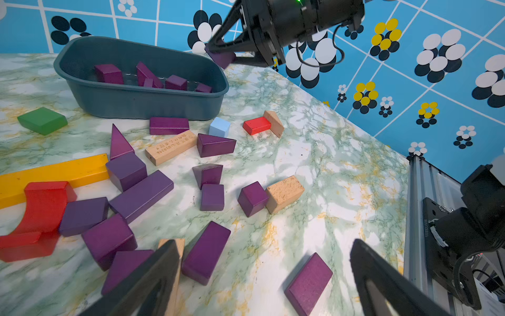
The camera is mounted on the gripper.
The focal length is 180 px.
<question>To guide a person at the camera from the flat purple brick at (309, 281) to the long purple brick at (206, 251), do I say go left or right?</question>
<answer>left</answer>
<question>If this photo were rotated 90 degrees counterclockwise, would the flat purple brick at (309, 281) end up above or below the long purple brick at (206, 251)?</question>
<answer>above</answer>
